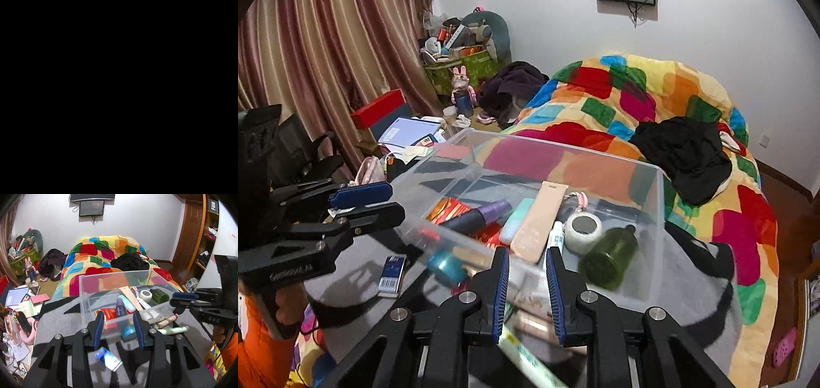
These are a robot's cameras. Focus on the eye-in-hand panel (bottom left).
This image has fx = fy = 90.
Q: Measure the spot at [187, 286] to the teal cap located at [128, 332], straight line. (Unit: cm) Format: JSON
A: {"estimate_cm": 161.4}
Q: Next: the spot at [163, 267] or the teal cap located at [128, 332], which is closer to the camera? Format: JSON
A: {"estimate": "teal cap located at [128, 332]"}
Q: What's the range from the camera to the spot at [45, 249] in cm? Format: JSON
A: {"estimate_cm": 119.4}
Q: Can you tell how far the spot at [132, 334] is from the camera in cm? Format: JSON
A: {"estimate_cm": 16.9}
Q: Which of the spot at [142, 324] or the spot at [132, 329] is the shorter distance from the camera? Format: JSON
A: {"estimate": "spot at [142, 324]"}
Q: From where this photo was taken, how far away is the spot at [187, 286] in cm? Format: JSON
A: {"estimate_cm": 126.8}
